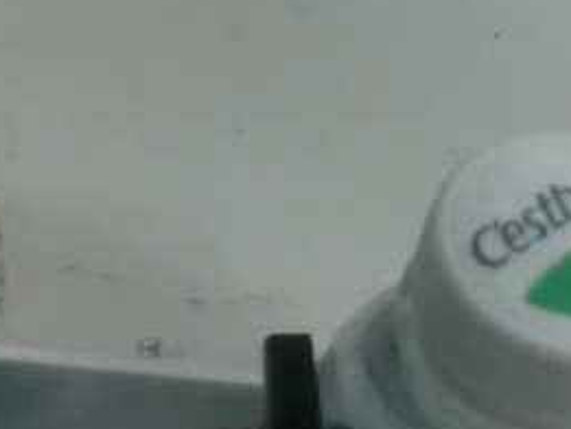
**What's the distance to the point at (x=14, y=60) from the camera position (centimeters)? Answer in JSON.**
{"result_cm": 41.1}

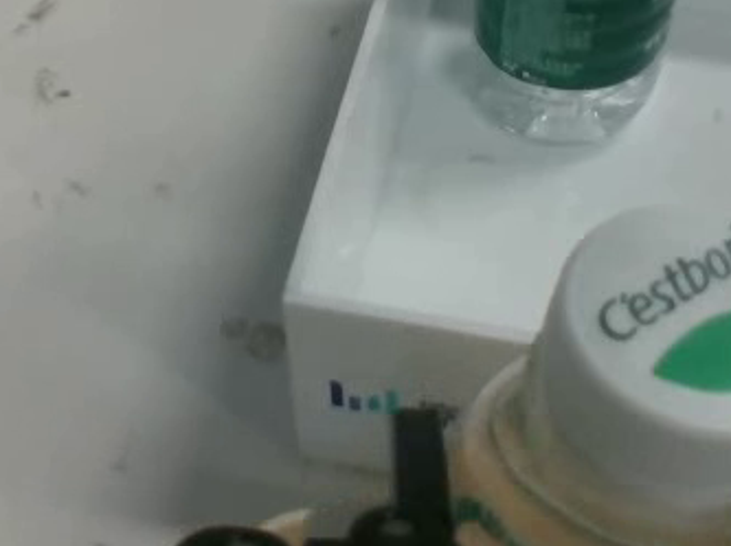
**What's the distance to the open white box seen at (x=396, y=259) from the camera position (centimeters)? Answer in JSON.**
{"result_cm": 40.6}

